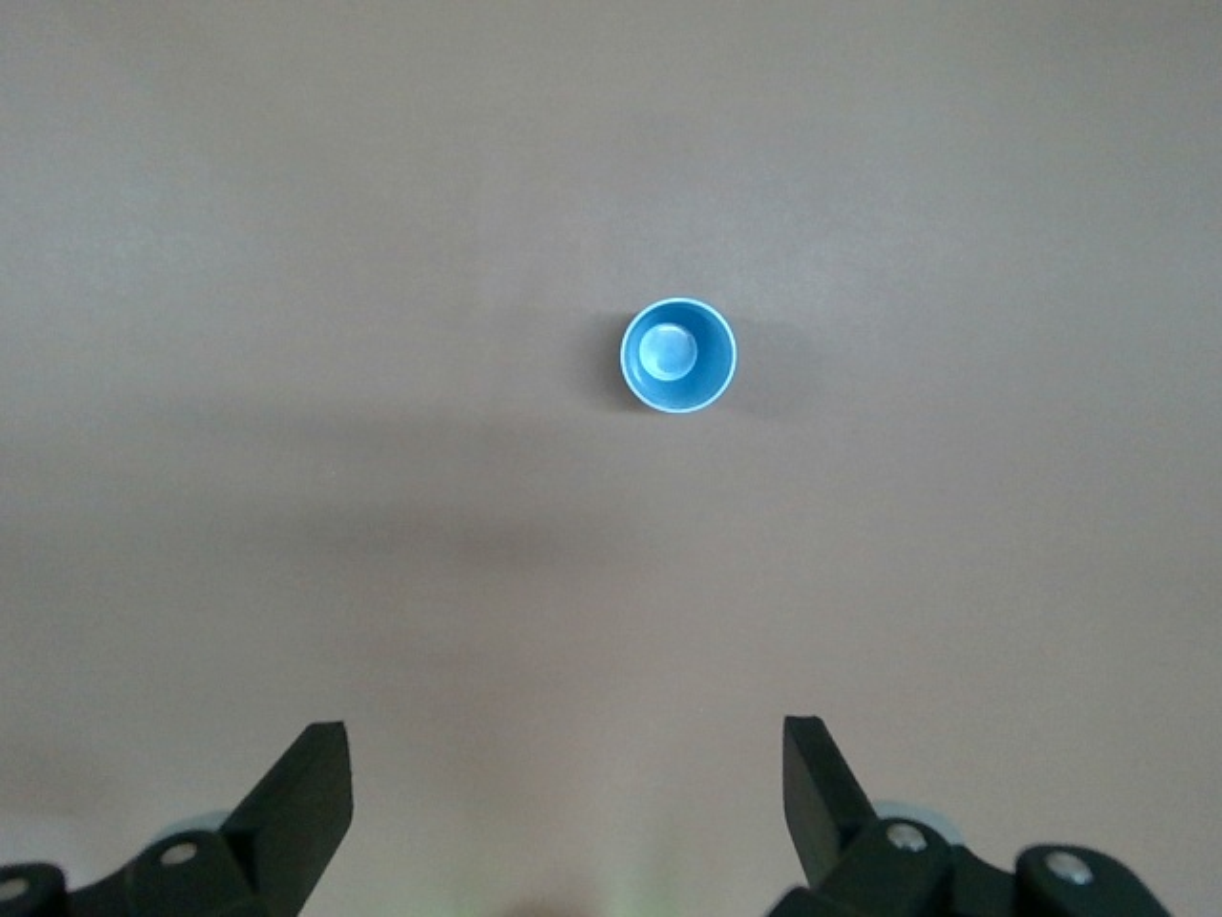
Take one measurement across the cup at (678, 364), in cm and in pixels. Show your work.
True span ≈ 8.5 cm
Edge pixels: (678, 298), (678, 411)
Span in pixels = 411 - 298 = 113 px
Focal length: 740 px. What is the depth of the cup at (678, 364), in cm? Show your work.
Depth = focal length * true span / span in pixels = 740 * 8.5 / 113 = 55.7 cm
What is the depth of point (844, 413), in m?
0.615
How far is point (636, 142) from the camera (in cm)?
57.8
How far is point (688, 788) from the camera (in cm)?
67.8
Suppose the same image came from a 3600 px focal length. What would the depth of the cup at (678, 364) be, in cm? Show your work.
Depth = focal length * true span / span in pixels = 3600 * 8.5 / 113 = 270.8 cm
